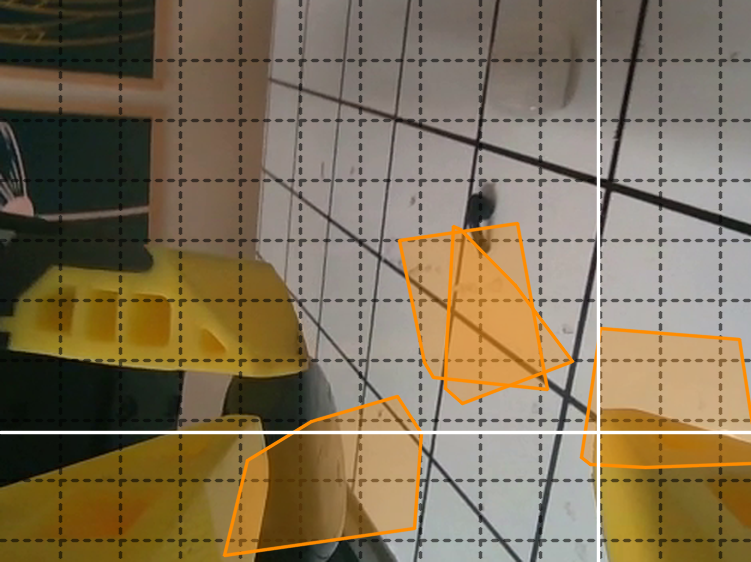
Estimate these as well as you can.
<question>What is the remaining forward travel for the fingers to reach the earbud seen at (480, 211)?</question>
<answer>around 235 millimeters</answer>
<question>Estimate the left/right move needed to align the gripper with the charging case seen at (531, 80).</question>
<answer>right 54 millimeters</answer>
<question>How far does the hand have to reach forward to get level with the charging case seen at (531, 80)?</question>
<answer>around 238 millimeters</answer>
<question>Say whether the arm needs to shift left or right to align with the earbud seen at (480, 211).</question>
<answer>right</answer>
